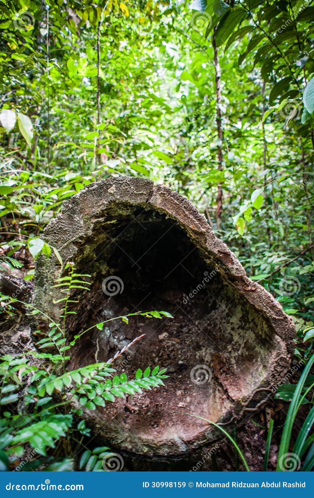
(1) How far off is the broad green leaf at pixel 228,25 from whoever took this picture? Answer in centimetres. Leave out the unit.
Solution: 79.7
